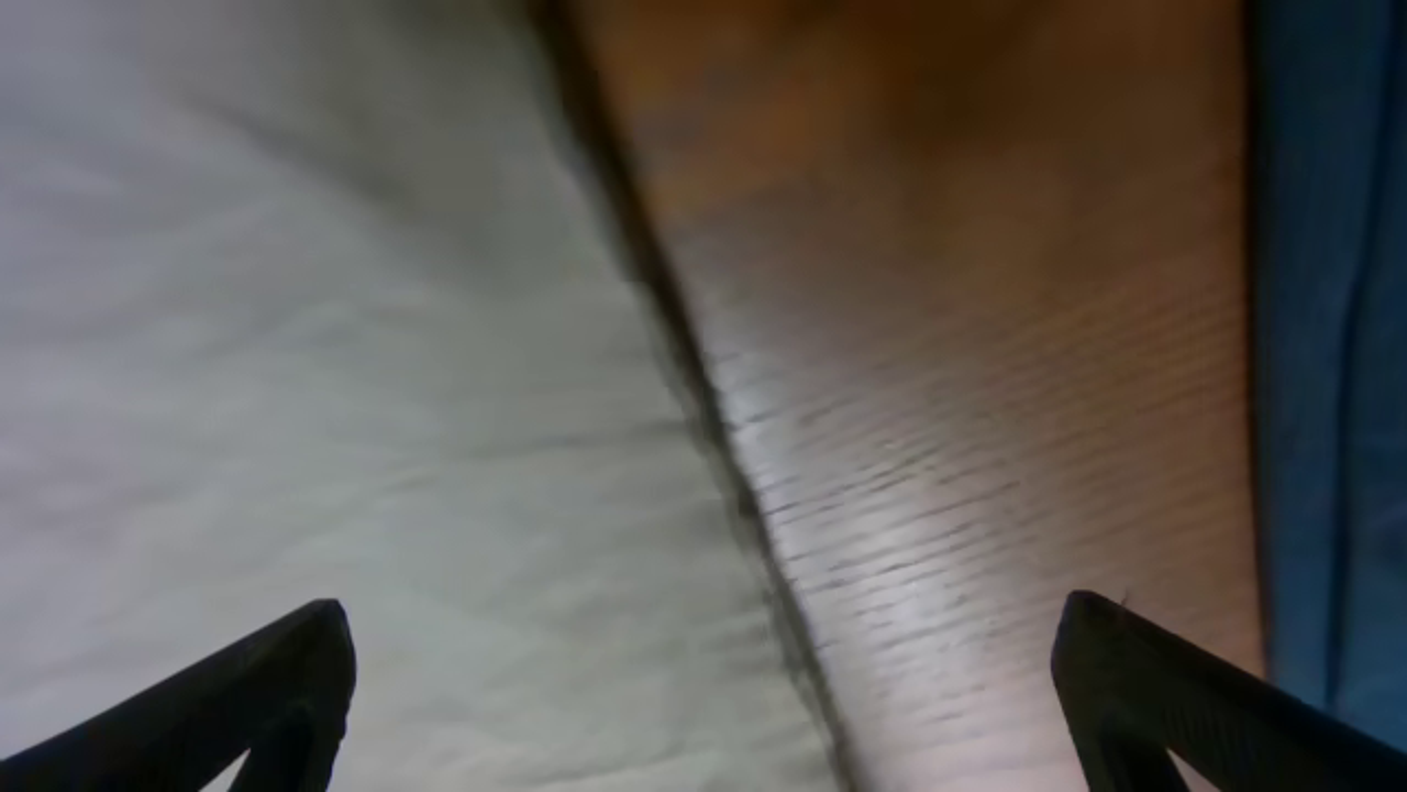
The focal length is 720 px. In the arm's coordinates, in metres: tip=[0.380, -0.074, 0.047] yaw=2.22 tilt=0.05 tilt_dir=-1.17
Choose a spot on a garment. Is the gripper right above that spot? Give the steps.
Garment: at (1331, 331)
Going straight down, the gripper lands at: (712, 452)
Gap right in the image ≈ 0.109 m
Gap up in the image ≈ 0.030 m
Image right, in the arm's axes = (cos(yaw), sin(yaw)) = (cos(2.22), sin(2.22)) = (-0.605, 0.797)
Image up, in the arm's axes = (-sin(yaw), cos(yaw)) = (-0.797, -0.605)
Move = gap right * image right + gap up * image up = 0.109 * (-0.605, 0.797) + 0.030 * (-0.797, -0.605) = (-0.090, 0.069) m
Target = tip + move = (0.380, -0.074) + (-0.090, 0.069) = (0.290, -0.005) m
Distance to move = sqrt((-0.090)^2 + 0.069^2) = 0.113 m
Lined up (within 0.02 m)? 0.113 >= 0.02, so no
